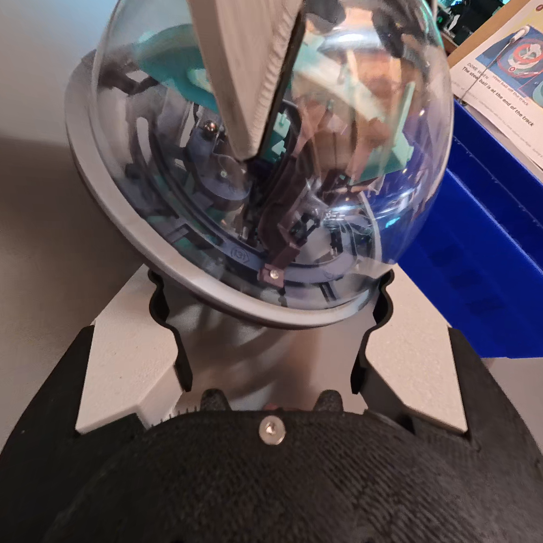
How far into the scene is the spot at pixel (x=166, y=188), counting from the camera?
7.0 cm.
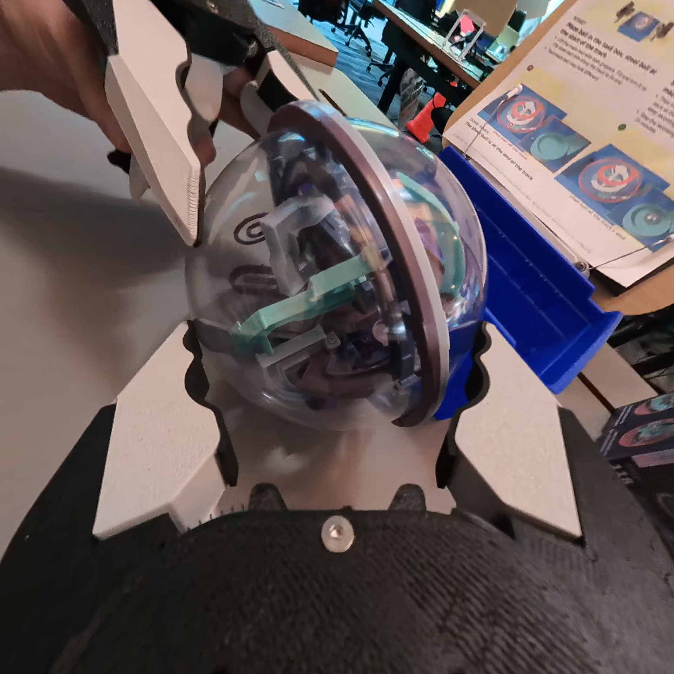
How far into the scene is the spot at pixel (x=398, y=440), counting from the camera?
22.4 cm.
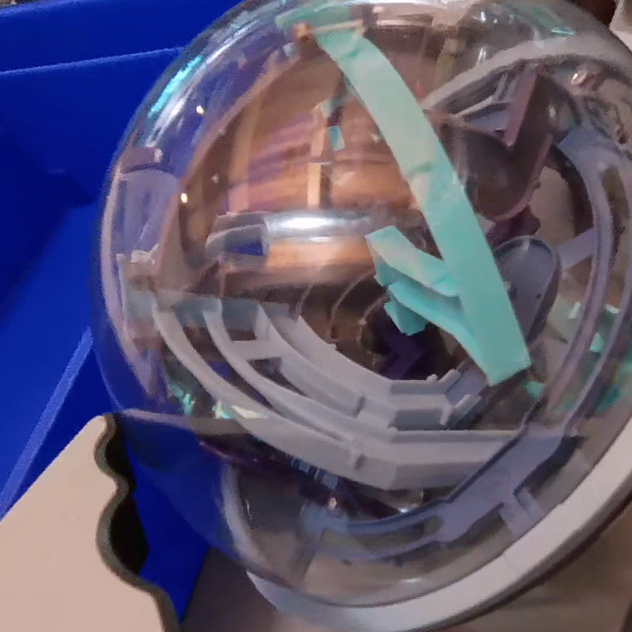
How far into the scene is the spot at pixel (x=595, y=202), counting from the camera?
10.5 cm.
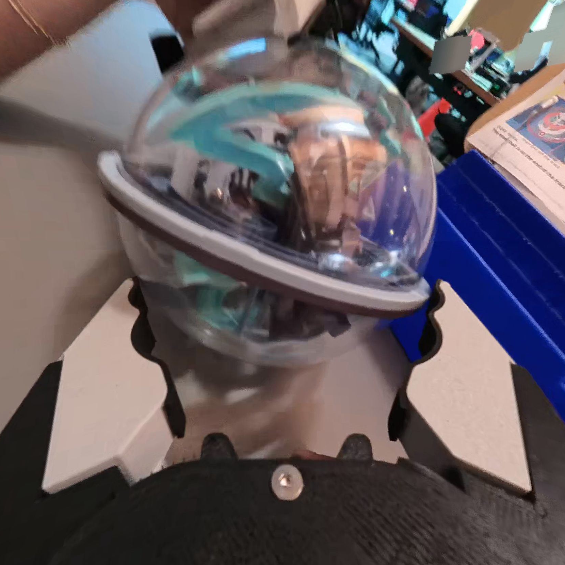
How far into the scene is the spot at pixel (x=144, y=418), counting from the camera?
6.3 cm.
